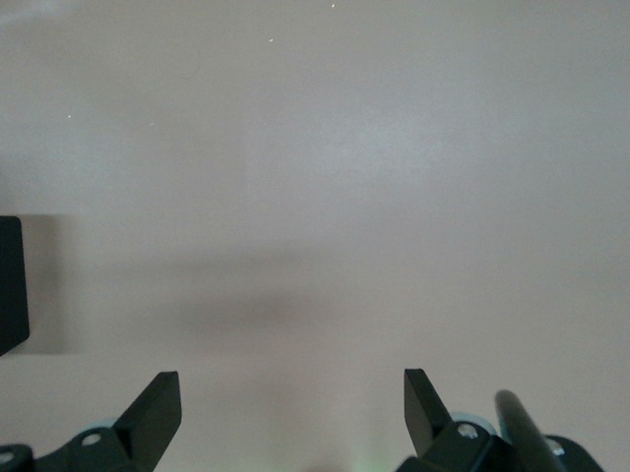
[INFO] spatial distance the surface at (37, 318) to the surface at (290, 424): 49.9cm.
[INFO] the surface at (378, 177) distance to camera: 64.3cm.
[INFO] distance camera to the surface at (424, 281): 66.4cm.
[INFO] the surface at (327, 417)–the surface at (378, 177) distance: 44.5cm.
[INFO] measured depth of the surface at (375, 350): 68.1cm.
[INFO] the surface at (19, 226) depth (from camera): 64.4cm.
[INFO] camera-to-surface at (327, 417) distance: 69.9cm.
